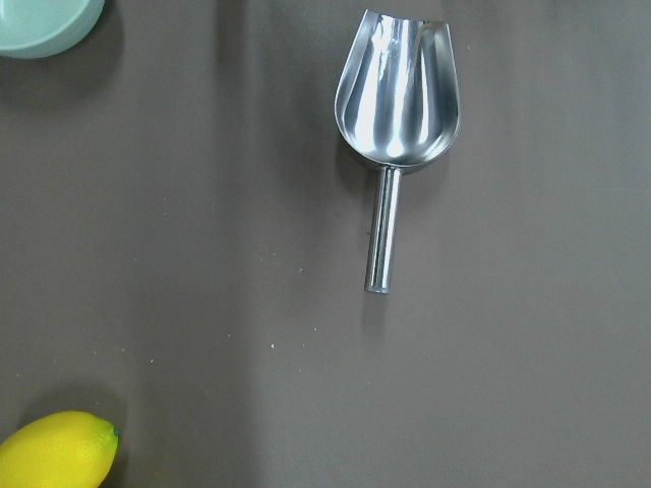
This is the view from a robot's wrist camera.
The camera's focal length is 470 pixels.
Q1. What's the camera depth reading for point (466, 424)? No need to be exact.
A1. 38 cm.

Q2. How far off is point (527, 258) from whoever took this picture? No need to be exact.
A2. I'd say 40 cm.

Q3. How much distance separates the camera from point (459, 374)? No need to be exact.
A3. 39 cm.

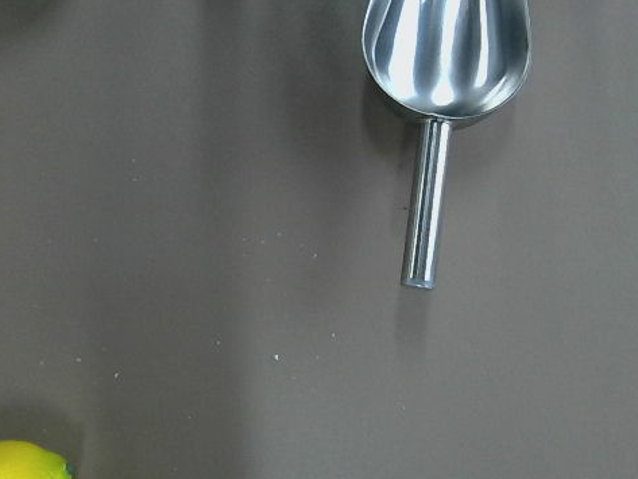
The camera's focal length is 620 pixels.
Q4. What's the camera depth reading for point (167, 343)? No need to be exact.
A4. 38 cm.

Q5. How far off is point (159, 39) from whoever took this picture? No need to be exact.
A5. I'd say 39 cm.

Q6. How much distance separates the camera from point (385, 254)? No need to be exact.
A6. 39 cm.

